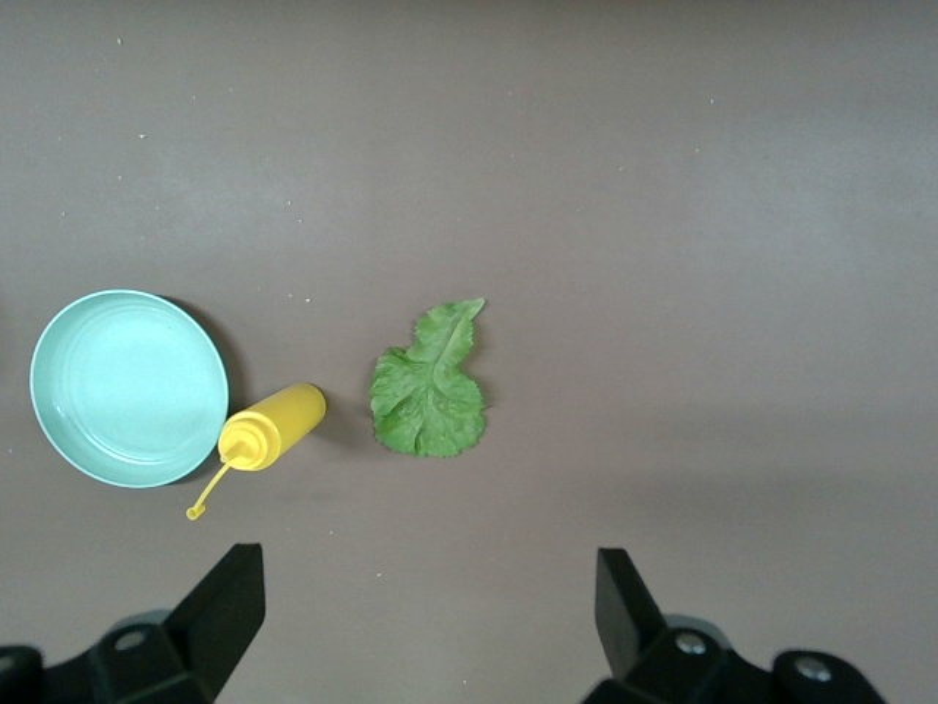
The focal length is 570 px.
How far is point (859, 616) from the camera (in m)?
0.582
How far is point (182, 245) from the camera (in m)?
0.558
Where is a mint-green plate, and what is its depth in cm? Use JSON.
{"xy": [128, 382], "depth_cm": 57.3}
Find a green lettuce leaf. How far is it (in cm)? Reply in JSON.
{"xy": [428, 407], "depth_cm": 55.8}
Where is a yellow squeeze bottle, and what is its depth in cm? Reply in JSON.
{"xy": [258, 433], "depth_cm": 42.6}
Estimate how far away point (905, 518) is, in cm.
56.7
